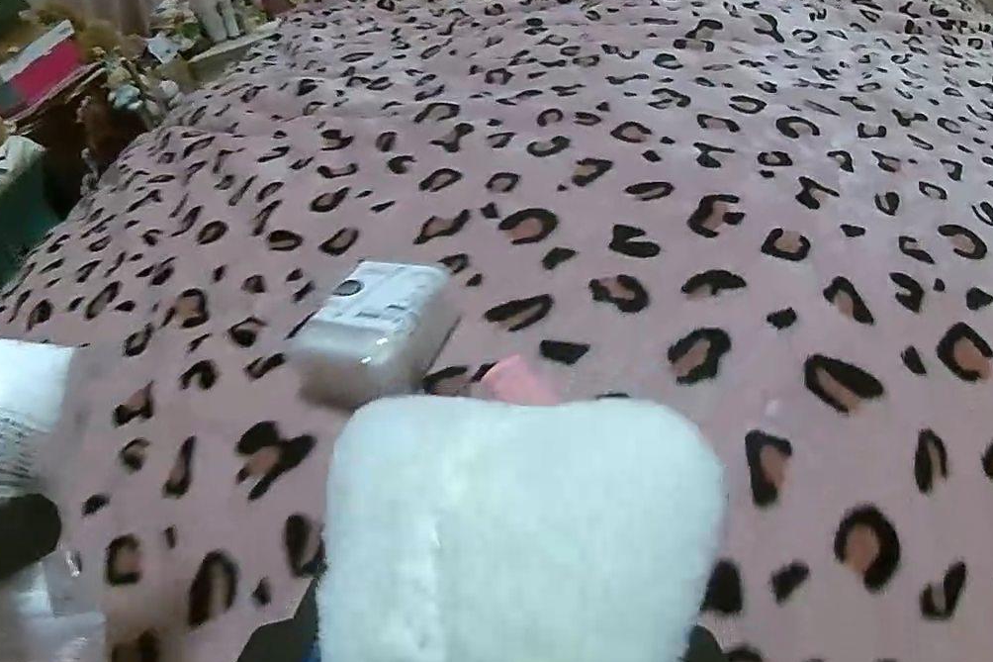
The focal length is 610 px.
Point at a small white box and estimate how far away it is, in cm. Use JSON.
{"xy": [384, 320], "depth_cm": 28.7}
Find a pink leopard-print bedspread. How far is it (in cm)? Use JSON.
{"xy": [758, 186], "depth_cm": 35.0}
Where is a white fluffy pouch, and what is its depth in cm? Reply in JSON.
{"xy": [510, 592], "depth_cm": 8.3}
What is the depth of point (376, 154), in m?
0.475
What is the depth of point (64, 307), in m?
0.423
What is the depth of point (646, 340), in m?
0.285
